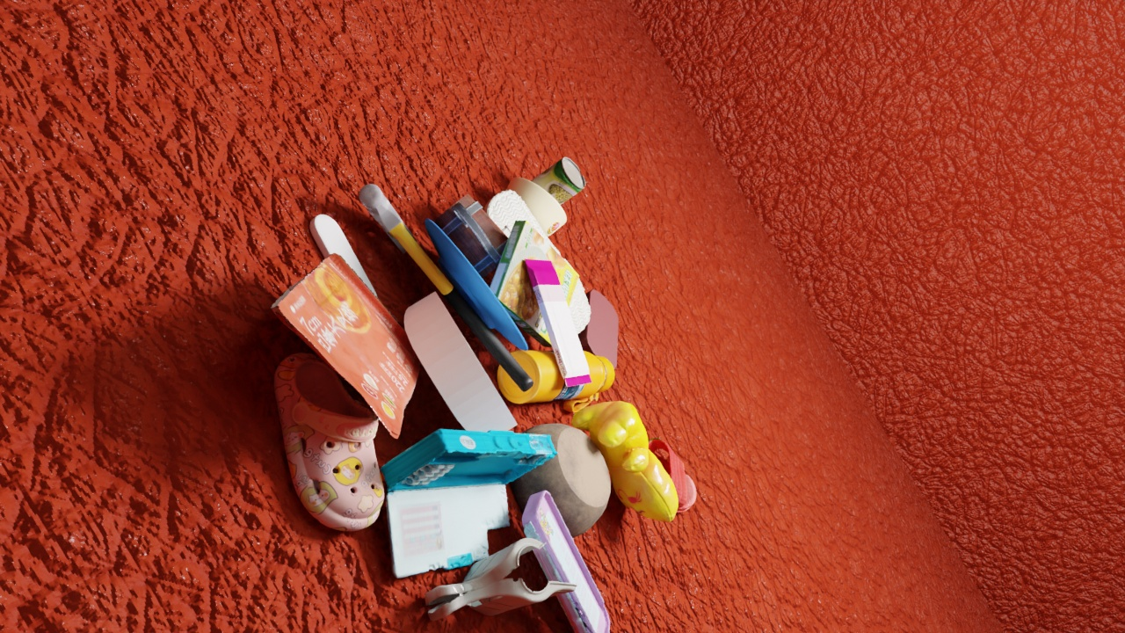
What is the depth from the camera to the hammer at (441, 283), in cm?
104.6
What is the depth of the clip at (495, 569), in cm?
87.6
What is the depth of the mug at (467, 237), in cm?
120.2
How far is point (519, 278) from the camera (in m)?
1.277
